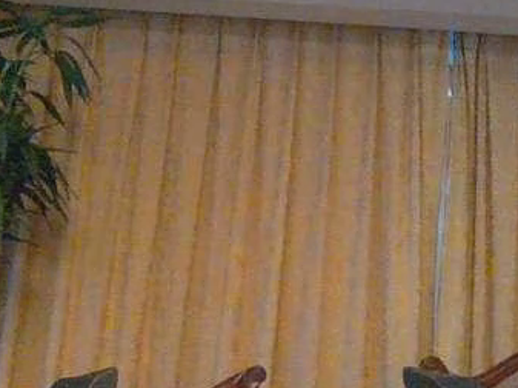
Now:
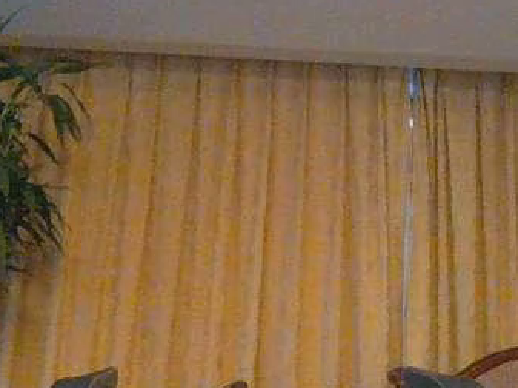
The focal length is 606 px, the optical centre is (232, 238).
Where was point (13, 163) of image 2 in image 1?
[13, 123]
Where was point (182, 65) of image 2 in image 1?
[201, 26]
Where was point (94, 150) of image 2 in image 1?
[105, 115]
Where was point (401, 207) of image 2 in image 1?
[436, 183]
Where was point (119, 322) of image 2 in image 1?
[128, 300]
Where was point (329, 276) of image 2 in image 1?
[356, 256]
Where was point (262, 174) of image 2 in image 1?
[285, 145]
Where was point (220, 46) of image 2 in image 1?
[243, 4]
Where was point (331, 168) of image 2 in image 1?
[360, 139]
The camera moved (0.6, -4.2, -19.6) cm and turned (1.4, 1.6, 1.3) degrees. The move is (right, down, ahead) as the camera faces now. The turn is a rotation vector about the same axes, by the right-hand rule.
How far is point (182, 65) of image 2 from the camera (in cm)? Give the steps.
Same point in image 1: (201, 26)
Lens distortion: small
Corrected for the turn = (201, 26) rotated by (-1.4, -1.6, -1.3) degrees = (180, 43)
Disparity in y = 43 - 65 = -22 px
Pixels from centre = 43 - 238 = -195 px
Depth = (focal length * move down - pixels from centre * move ahead) / disparity = (606 * (-4.2) - (-195) * (-19.6)) / (-22) = (-2545.2 - 3822) / (-22) = -6367.2 / (-22) = 289.4 cm
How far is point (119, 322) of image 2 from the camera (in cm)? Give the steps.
Same point in image 1: (128, 300)
Lens distortion: small
Corrected for the turn = (128, 300) rotated by (-1.4, -1.6, -1.3) degrees = (112, 318)
Disparity in x = 112 - 119 = -7 px, too small to triangulate
Depth ~ 266.5 cm
